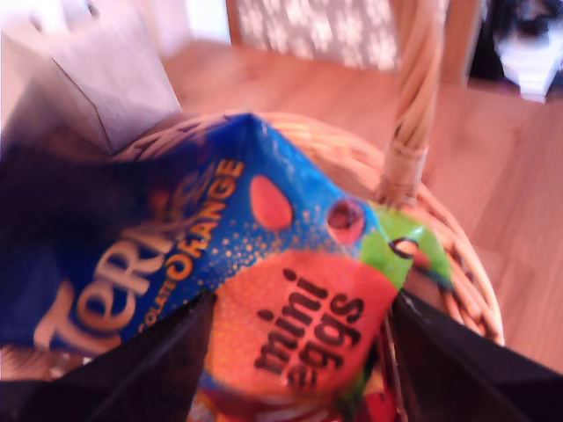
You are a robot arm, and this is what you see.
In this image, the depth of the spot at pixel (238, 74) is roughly 514 mm.
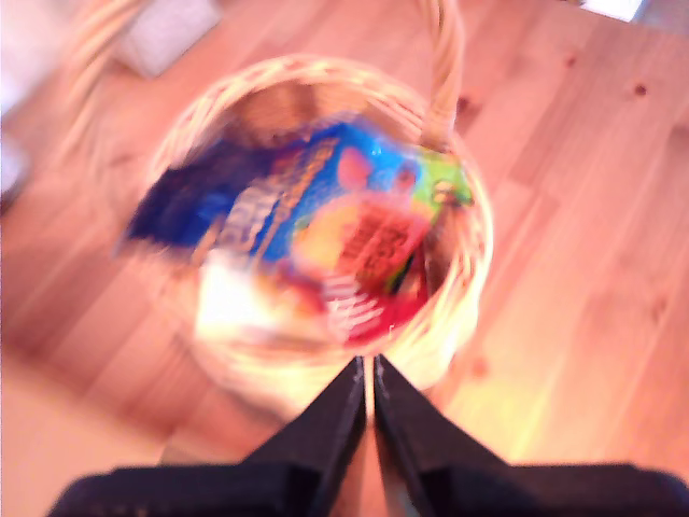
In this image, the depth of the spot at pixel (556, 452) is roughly 308 mm.
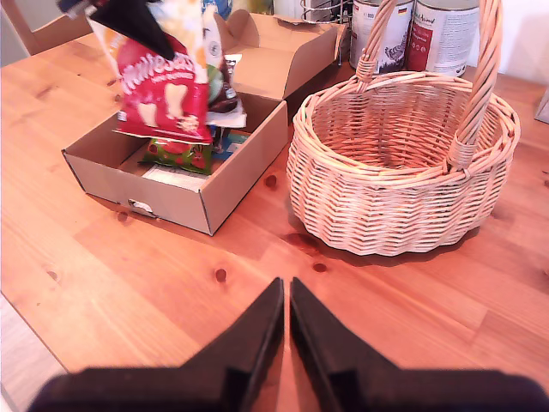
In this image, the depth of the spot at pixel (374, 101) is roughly 455 mm.
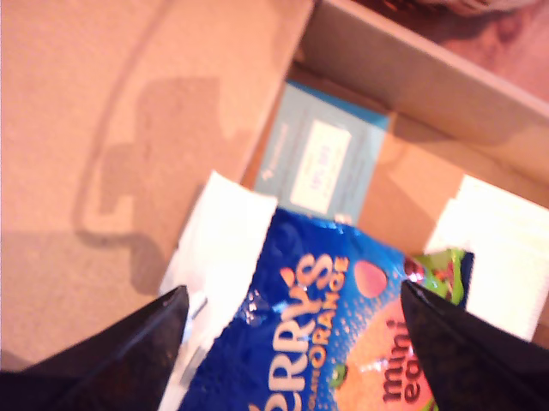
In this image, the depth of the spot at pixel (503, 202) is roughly 234 mm.
